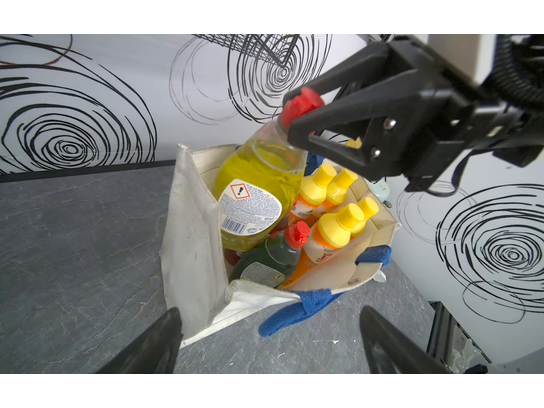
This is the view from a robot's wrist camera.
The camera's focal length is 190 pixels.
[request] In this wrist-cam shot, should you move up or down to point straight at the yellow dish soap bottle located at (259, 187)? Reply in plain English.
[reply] To point right at the yellow dish soap bottle located at (259, 187), the image-frame shift for the gripper is up.
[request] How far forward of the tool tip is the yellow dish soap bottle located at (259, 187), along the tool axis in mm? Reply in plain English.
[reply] Moving straight along its axis, the tool tip reaches the level of the yellow dish soap bottle located at (259, 187) after 102 millimeters.
